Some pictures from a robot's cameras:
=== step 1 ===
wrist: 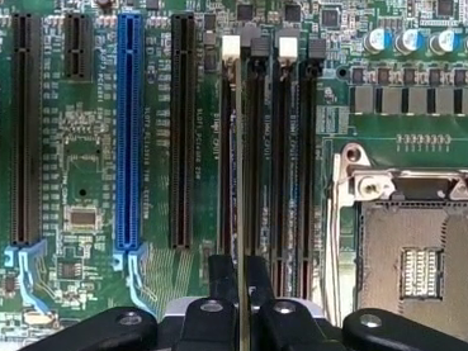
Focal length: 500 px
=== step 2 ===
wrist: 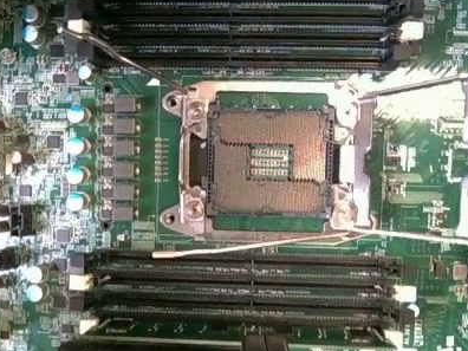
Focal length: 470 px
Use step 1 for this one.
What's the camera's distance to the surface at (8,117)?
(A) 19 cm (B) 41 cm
A
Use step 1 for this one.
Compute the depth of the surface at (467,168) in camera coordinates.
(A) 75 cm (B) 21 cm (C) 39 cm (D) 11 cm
B
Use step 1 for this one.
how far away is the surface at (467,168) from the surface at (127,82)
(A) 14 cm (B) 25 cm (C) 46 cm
A
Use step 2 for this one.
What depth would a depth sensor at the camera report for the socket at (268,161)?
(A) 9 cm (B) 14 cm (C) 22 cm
C
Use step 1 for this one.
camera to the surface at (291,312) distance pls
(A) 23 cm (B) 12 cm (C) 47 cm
B
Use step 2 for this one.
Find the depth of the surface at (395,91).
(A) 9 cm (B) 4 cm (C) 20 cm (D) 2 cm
C
